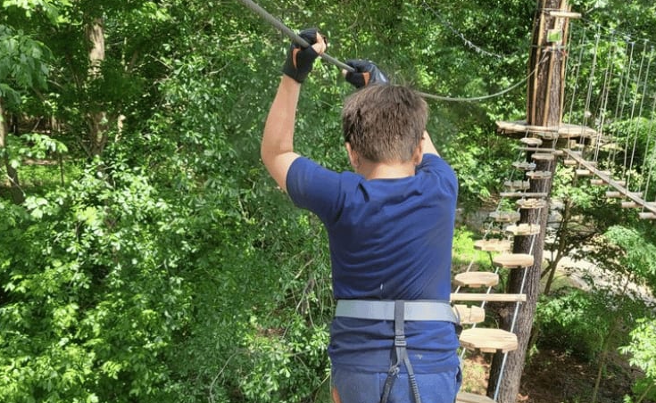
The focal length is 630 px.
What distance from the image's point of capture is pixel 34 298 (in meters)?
5.07

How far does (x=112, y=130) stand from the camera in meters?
5.53

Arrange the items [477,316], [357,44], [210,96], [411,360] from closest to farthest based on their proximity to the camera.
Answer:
[411,360], [477,316], [210,96], [357,44]

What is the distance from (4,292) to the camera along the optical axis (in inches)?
238

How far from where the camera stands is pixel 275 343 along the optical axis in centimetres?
510

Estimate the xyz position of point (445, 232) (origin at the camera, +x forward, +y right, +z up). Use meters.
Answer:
(1.16, 0.22, -0.06)

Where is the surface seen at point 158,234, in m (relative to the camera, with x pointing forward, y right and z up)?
(4.85, -1.32, -0.25)

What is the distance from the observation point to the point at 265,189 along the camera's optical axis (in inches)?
194

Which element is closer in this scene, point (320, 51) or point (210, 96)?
point (320, 51)

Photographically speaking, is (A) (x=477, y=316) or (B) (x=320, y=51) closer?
(B) (x=320, y=51)

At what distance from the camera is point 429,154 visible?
4.23 feet

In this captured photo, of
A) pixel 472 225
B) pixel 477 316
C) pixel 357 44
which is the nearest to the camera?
pixel 477 316

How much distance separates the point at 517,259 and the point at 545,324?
17.2 feet

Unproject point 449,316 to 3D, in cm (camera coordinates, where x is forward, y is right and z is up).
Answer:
(116, 22, -21)

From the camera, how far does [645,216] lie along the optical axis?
5.37 m

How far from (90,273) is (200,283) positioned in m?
0.91

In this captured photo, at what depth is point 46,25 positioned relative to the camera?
208 inches

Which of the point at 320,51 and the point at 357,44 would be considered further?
the point at 357,44

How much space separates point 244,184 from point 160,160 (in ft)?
2.31

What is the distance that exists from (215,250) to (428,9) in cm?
343

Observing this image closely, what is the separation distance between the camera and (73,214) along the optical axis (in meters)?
4.83

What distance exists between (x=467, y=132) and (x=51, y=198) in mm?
4850

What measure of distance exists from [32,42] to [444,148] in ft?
13.0
